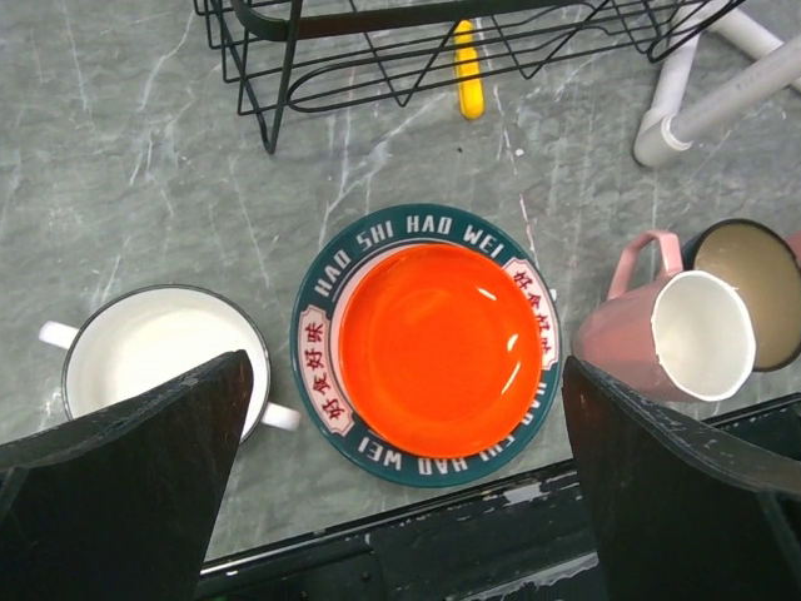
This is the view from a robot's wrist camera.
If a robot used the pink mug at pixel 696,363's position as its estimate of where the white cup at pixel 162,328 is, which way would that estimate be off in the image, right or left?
right
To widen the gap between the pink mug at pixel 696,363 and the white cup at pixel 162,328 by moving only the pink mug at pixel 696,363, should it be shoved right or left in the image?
right
